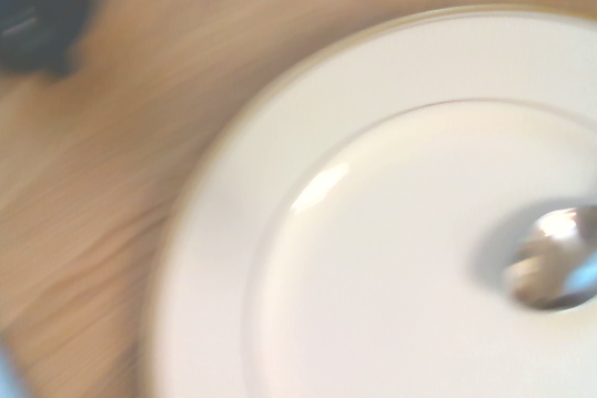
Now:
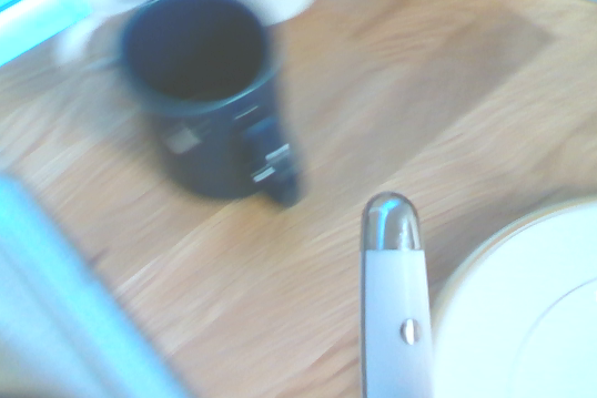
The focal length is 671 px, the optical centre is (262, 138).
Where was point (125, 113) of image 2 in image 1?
out of view
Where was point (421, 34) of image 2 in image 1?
out of view
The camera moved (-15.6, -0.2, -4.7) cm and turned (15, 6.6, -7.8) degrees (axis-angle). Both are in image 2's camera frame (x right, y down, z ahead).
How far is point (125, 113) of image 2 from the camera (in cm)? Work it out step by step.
In image 1: out of view, so can't triangulate
Estimated depth ≈ 47.0 cm
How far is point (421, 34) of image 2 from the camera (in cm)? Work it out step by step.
In image 1: out of view, so can't triangulate
Estimated depth ≈ 48.6 cm
